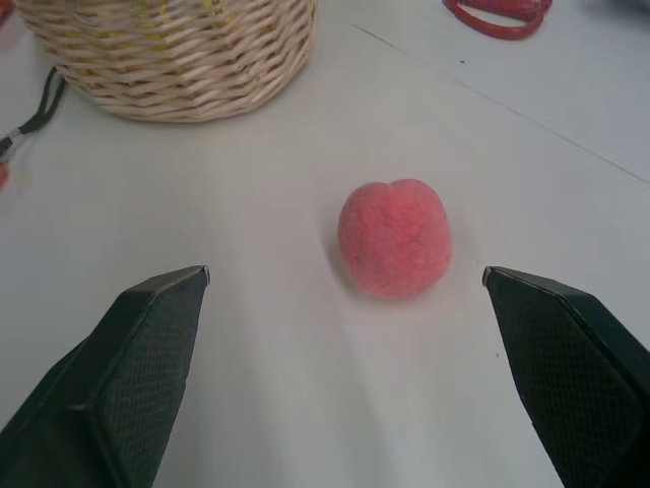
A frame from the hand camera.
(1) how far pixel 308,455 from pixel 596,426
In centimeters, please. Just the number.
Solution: 14.9
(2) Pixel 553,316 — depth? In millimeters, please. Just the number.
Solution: 74
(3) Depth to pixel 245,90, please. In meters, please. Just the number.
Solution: 0.262
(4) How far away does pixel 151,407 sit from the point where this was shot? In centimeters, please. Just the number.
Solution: 6.9
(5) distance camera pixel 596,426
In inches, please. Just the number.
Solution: 2.4
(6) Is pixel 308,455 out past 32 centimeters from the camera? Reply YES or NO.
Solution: NO
